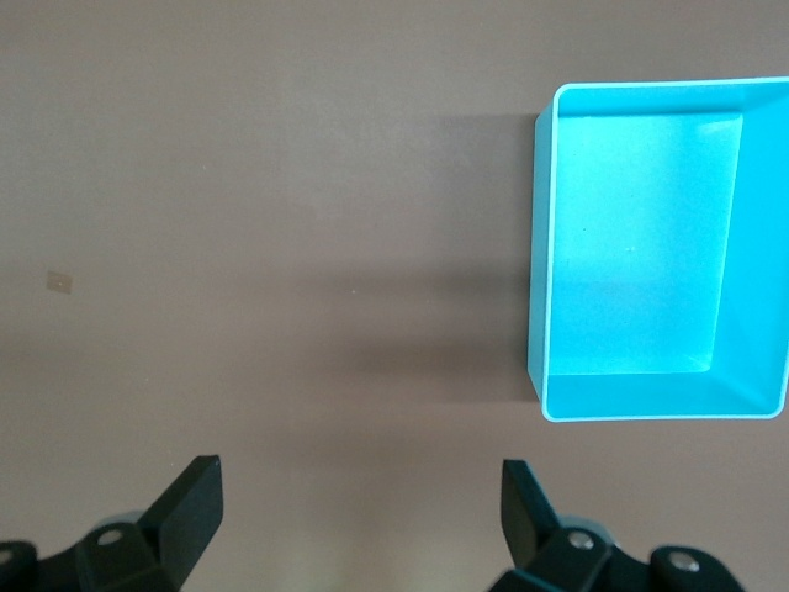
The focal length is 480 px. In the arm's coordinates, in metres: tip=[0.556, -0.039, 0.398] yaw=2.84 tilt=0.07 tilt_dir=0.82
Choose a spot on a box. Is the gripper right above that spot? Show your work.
Box: pixel (543, 248)
Spot straight below the gripper: (395, 286)
Error right in the picture ≈ 0.151 m
Error up in the picture ≈ 0.048 m
Picture right, in the arm's axes = (cos(yaw), sin(yaw)) = (cos(2.84), sin(2.84)) = (-0.955, 0.297)
Picture up, in the arm's axes = (-sin(yaw), cos(yaw)) = (-0.297, -0.955)
Move = error right · picture right + error up · picture up = 0.151 · (-0.955, 0.297) + 0.048 · (-0.297, -0.955) = (-0.158, -0.001) m
Target = tip + move = (0.556, -0.039) + (-0.158, -0.001) = (0.398, -0.040) m
Distance to move = √((-0.158)² + (-0.001)²) = 0.158 m
Lined up (within 0.02 m)? 0.158 ≥ 0.02, so no
